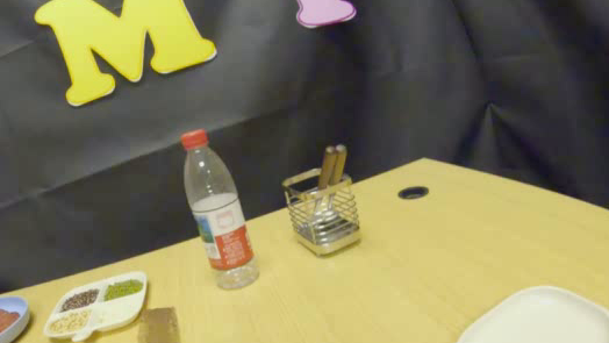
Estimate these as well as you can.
real distance the point at (244, 261) to the point at (356, 148) (meters) = 0.565
the point at (244, 261) or the point at (163, 21) farther away = point at (163, 21)
the point at (113, 215) depth (from camera) (meters) = 0.755
